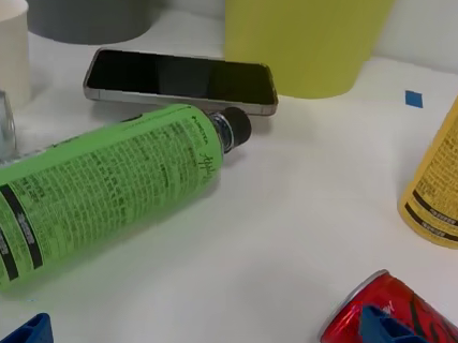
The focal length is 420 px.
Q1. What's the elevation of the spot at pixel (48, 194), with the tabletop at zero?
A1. Its height is 0.057 meters.

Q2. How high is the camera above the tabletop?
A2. The camera is at 0.209 meters.

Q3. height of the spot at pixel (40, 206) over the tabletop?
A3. Its height is 0.055 meters.

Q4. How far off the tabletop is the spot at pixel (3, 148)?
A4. Its height is 0.019 meters.

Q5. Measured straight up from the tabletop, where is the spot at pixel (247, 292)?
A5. It's 0.000 meters up.

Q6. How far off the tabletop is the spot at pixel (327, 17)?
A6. Its height is 0.086 meters.

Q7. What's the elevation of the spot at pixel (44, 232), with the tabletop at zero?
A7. It's 0.044 meters up.

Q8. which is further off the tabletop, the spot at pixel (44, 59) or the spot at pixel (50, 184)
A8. The spot at pixel (50, 184) is higher.

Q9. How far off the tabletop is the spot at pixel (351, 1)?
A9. Its height is 0.102 meters.

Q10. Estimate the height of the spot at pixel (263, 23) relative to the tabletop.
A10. Its height is 0.067 meters.

